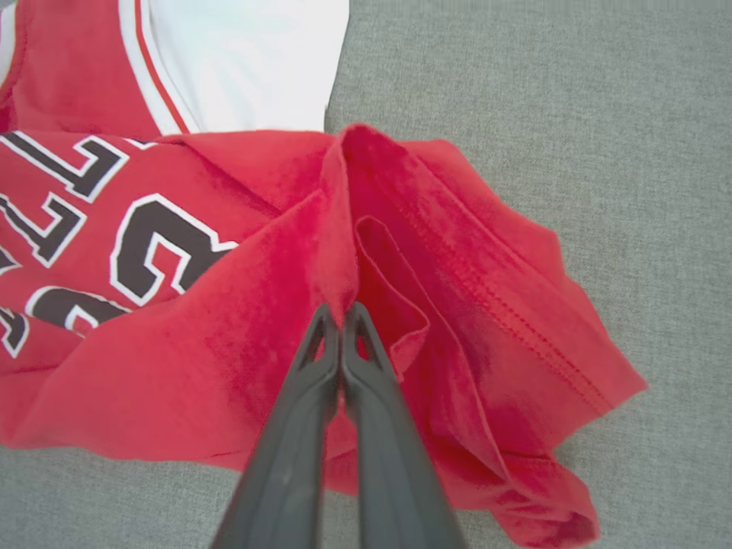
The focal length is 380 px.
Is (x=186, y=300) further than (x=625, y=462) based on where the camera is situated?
No

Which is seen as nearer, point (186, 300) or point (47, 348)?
point (186, 300)

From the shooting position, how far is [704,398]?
0.475 ft

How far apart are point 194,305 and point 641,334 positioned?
0.552ft

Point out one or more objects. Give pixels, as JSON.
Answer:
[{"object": "jersey", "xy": [338, 228]}]

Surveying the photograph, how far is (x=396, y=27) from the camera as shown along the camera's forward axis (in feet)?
0.611

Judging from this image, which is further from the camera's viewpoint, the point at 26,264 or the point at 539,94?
the point at 539,94

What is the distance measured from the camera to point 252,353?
121 mm

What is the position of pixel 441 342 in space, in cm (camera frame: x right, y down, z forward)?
(2.4, 2.2, 12.2)

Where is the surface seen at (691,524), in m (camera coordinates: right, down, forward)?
(0.123, 0.095, 0.138)

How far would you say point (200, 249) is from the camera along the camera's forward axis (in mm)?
134

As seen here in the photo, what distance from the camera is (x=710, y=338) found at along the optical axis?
0.149 metres

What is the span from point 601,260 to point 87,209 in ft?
0.685

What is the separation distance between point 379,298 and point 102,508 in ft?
0.479

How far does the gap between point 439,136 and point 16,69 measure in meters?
0.218

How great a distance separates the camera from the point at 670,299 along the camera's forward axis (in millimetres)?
152

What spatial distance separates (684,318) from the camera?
15.1 cm

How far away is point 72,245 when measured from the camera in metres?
0.142
